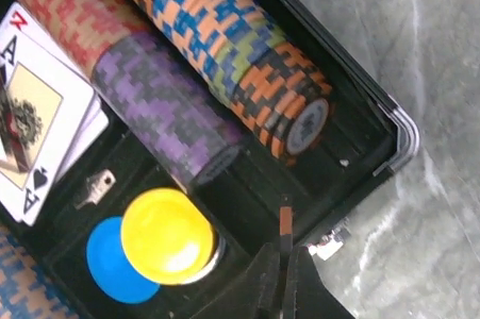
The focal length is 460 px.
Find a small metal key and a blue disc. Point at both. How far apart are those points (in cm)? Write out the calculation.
Small metal key: pixel (99, 183), depth ≈ 25.8 cm
Blue disc: pixel (121, 282), depth ≈ 25.7 cm
Gap across the image ≈ 5.7 cm
Depth gap = 25.8 − 25.7 = 0.1 cm
Distance = √(gap across the image² + depth gap²) = √(5.7² + 0.1²) = 5.7 cm
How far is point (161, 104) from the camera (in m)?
0.20
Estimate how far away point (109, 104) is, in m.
0.21
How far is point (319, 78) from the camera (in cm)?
19.1
